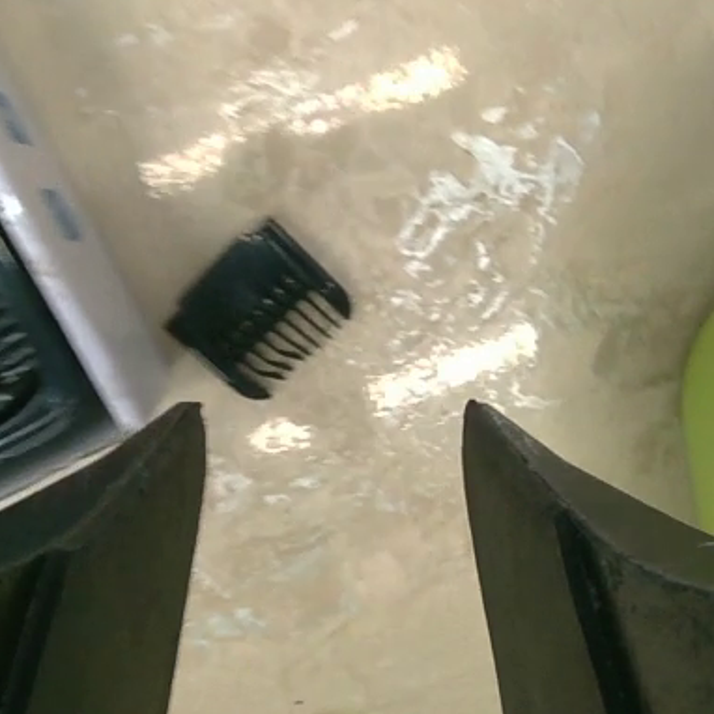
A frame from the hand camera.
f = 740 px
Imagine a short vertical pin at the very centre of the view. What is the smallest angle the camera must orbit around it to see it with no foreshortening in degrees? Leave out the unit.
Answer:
74
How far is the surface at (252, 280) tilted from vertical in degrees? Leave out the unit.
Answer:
85
